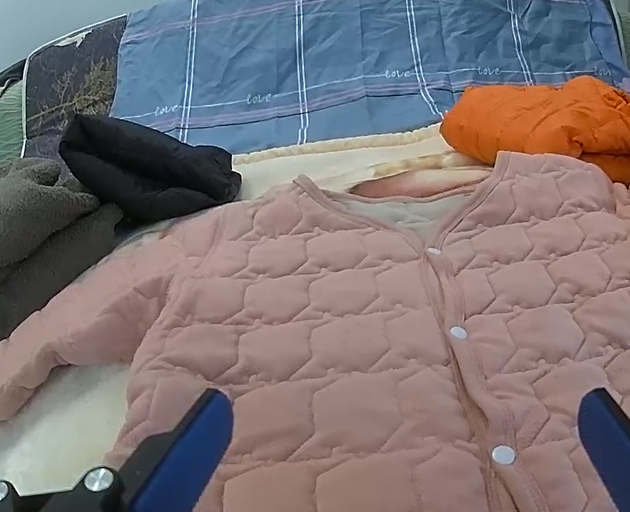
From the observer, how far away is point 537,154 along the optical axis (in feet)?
1.296

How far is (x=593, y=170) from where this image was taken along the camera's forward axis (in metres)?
0.349

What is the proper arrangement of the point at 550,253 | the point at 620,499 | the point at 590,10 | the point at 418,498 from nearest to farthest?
the point at 620,499, the point at 418,498, the point at 550,253, the point at 590,10

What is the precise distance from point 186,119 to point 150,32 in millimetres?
372

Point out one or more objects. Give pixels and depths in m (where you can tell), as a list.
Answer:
- brownish fleece (23, 246)
- pink quilted jacket (376, 356): 0.256 m
- black garment (148, 170): 0.575 m

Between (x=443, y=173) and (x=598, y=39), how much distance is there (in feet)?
3.390

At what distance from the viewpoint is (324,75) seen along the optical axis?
43.07 inches

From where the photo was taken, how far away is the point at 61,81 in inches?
47.03

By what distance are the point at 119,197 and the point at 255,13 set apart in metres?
0.849

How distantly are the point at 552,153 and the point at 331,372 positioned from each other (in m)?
0.336

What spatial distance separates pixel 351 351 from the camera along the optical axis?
0.264m

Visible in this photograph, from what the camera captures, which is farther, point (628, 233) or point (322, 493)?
point (628, 233)

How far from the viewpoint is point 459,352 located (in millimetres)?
244

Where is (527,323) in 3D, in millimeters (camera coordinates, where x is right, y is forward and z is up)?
(136, 249, -44)

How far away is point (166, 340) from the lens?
29.2cm

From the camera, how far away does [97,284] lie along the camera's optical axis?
0.433m

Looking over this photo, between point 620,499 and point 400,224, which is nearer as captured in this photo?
point 620,499

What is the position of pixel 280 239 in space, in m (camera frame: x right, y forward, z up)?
(-0.033, 0.398, 0.015)
